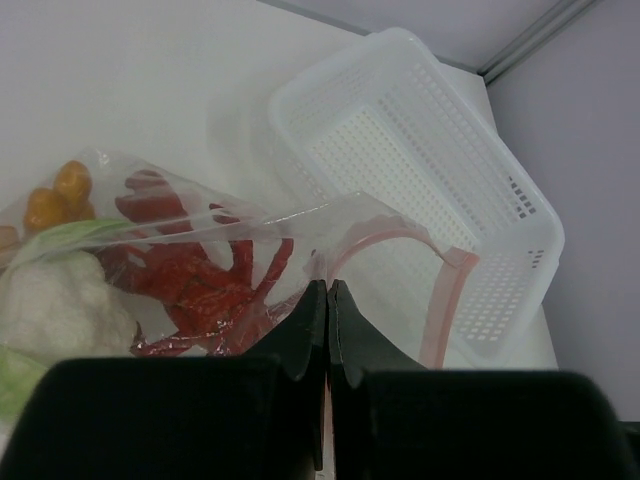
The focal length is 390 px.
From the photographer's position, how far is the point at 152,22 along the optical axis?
1.446 ft

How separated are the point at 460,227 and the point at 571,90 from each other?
30.1 centimetres

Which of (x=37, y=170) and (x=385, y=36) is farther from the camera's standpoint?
(x=385, y=36)

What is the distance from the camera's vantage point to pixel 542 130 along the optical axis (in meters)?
0.655

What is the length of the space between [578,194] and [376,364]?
0.655 meters

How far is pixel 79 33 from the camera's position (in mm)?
398

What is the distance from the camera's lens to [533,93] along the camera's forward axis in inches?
26.46

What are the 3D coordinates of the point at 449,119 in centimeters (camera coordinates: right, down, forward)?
(16.2, -15.8, 50.6)

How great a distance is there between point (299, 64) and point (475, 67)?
39.4 centimetres

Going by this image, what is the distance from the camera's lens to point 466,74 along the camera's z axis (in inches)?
27.56

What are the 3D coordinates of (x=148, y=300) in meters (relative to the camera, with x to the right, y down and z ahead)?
(-0.141, 0.048, 0.311)

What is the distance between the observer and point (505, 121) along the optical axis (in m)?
0.720

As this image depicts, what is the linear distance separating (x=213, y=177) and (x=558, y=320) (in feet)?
1.843

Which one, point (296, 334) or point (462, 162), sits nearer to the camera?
point (296, 334)

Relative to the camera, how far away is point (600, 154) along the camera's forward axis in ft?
1.882

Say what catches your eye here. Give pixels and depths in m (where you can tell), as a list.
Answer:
- white perforated basket (420, 150): 0.545 m
- red lobster (200, 285)
- white-and-green vegetable (55, 300)
- pink zip strip (447, 300)
- zip-top bag (250, 235)

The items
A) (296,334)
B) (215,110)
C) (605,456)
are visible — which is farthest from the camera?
(215,110)

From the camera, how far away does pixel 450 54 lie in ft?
2.286
